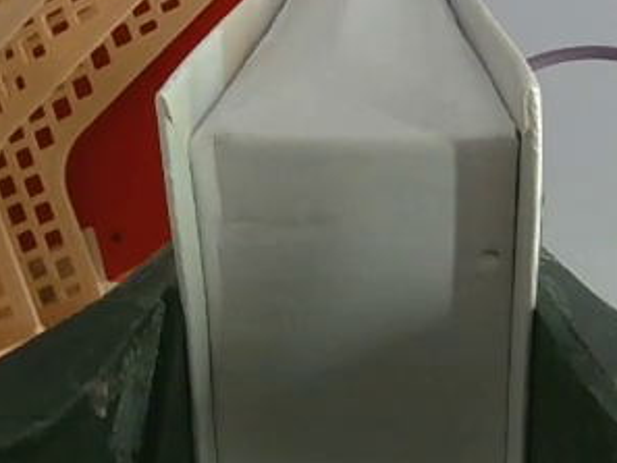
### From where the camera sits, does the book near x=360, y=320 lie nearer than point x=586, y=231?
Yes

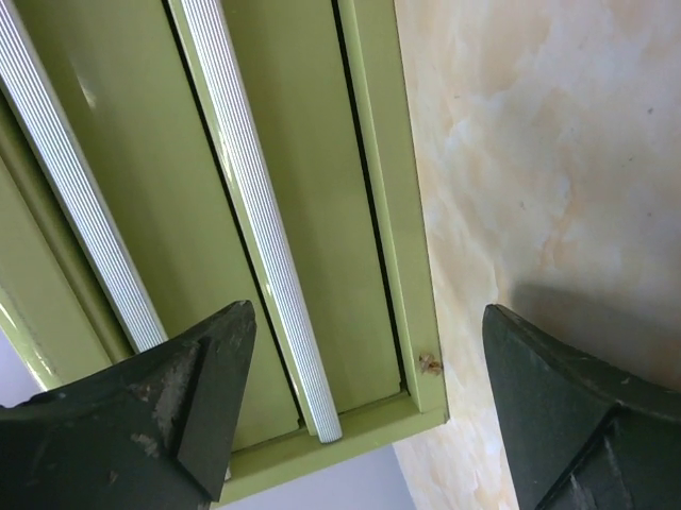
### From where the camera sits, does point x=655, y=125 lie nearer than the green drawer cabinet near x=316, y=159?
Yes

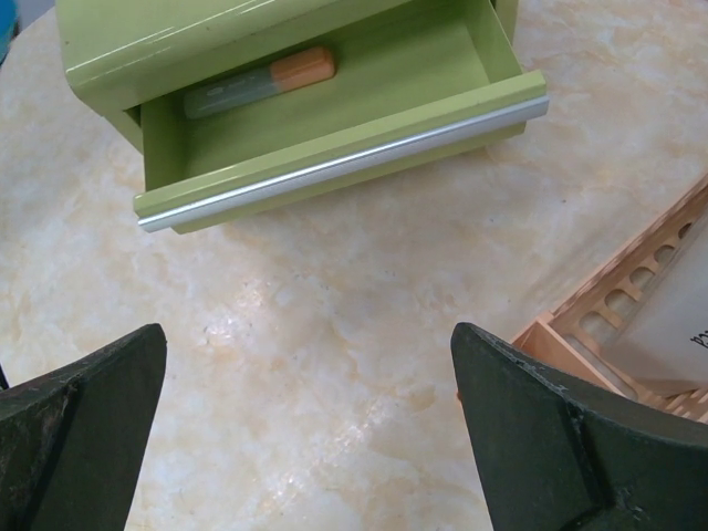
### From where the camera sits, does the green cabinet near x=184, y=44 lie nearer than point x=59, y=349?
Yes

